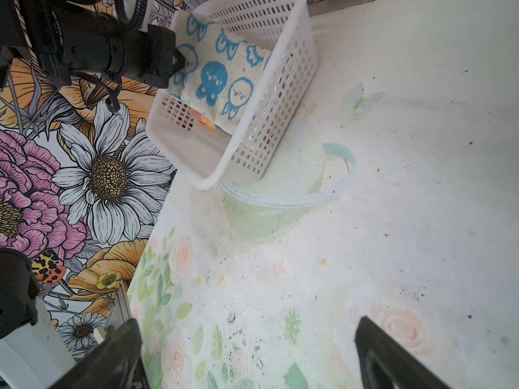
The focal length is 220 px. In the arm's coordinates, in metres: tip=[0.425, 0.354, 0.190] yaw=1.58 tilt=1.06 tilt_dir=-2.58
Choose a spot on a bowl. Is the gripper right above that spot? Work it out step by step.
Bowl: pixel (278, 202)
Going straight down, the gripper lands at: (367, 310)
Error right in the image ≈ -0.095 m
Error up in the image ≈ 0.133 m
Image right, in the arm's axes = (cos(yaw), sin(yaw)) = (cos(1.58), sin(1.58)) = (-0.009, 1.000)
Image up, in the arm's axes = (-sin(yaw), cos(yaw)) = (-1.000, -0.009)
Move = error right × image right + error up × image up = -0.095 × (-0.009, 1.000) + 0.133 × (-1.000, -0.009) = (-0.132, -0.096) m
Goal = tip + move = (0.425, 0.354) + (-0.132, -0.096) = (0.293, 0.258) m
Distance to move = √((-0.132)² + (-0.096)²) = 0.163 m
Lined up (within 0.02 m)? 0.163 ≥ 0.02, so no
